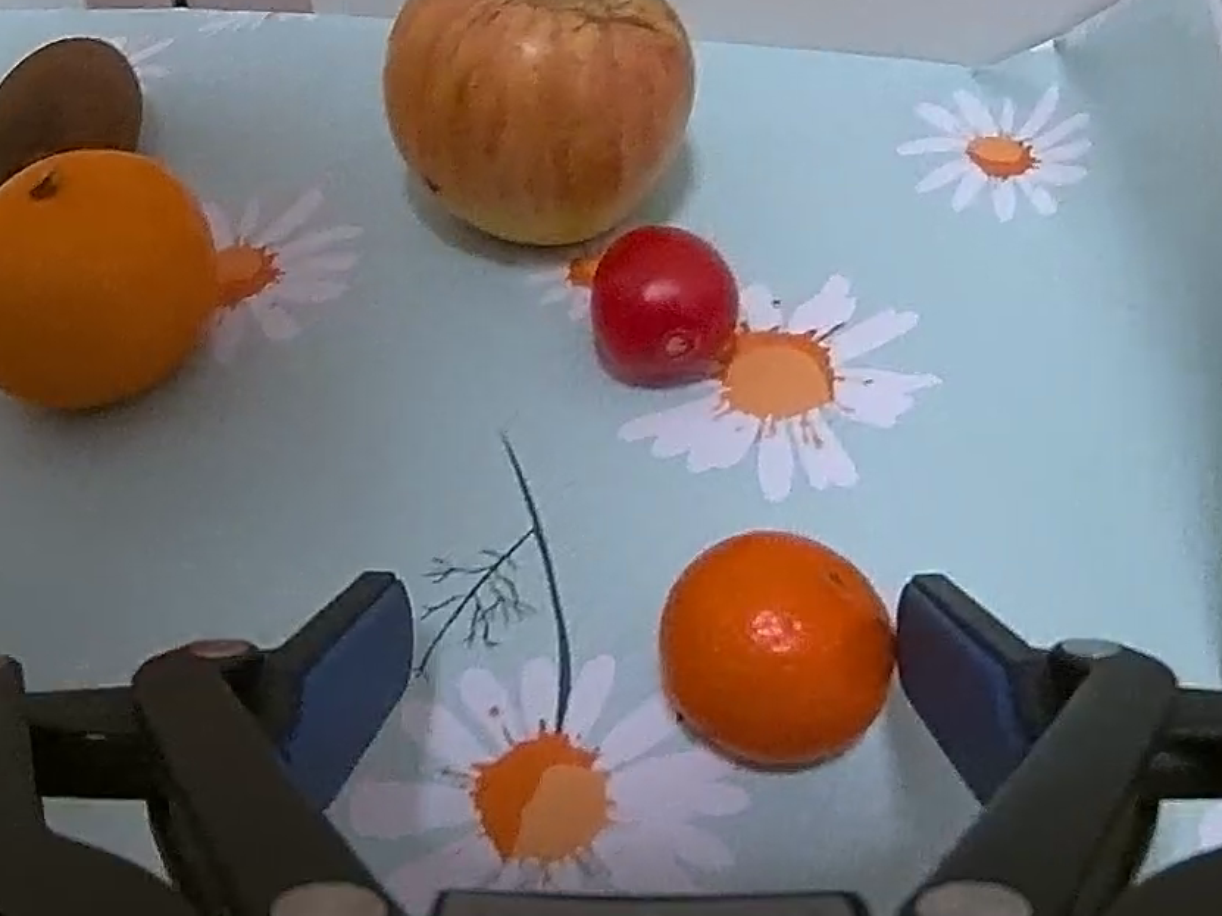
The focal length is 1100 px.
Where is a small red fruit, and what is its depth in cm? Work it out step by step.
Position in the image: (663, 305)
Endpoints: (664, 225), (664, 387)
Size in the image = 387 − 225 = 162 px
Actual size ≈ 3.3 cm
Depth = focal length × actual size ÷ size in the image = 1100 × 3.3 ÷ 162 = 22.4 cm
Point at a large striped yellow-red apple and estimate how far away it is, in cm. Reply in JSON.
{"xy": [540, 93], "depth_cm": 21.7}
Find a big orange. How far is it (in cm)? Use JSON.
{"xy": [87, 277], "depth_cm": 19.7}
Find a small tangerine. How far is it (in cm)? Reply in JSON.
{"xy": [775, 647], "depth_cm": 13.6}
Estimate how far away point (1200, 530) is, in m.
0.185
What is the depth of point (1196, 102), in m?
0.226
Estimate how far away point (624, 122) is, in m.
0.226
